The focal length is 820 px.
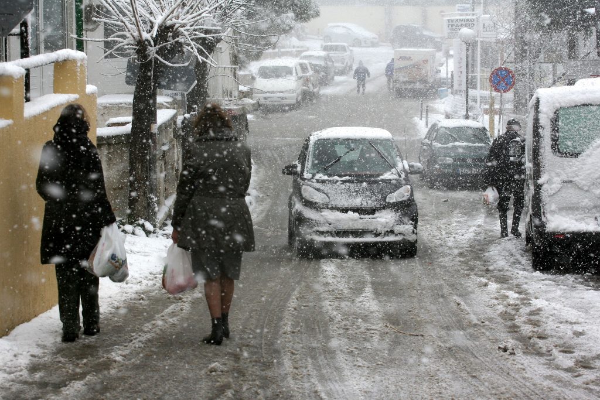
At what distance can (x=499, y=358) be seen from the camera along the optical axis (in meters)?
6.34

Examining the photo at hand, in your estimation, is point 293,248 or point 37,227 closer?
point 37,227

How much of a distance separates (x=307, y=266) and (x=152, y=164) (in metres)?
3.39

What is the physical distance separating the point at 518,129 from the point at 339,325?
610cm

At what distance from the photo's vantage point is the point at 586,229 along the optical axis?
9250 millimetres

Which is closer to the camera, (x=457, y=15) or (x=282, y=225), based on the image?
(x=282, y=225)

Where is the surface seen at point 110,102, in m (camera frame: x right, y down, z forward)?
(-4.49, -2.32, 19.48)

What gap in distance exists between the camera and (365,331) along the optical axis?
7176 mm

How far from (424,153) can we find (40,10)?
9220 mm

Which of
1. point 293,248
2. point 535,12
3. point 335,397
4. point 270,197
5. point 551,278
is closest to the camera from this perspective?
point 335,397

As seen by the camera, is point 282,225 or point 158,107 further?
point 158,107

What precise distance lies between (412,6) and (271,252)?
64956 mm

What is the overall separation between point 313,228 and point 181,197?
4269mm

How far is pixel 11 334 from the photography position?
6.67 m

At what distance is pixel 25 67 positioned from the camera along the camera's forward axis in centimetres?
712

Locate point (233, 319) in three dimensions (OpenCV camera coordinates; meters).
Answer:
(-0.61, 1.10, 7.60)

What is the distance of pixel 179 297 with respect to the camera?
8.54 meters

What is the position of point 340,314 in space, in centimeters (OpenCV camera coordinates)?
(38, 108, 777)

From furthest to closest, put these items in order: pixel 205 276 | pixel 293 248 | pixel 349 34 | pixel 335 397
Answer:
pixel 349 34, pixel 293 248, pixel 205 276, pixel 335 397

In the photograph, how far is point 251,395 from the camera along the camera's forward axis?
5.46 m

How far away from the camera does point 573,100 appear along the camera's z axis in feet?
31.2

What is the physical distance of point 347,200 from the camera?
10672mm

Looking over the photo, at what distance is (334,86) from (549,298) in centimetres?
4100
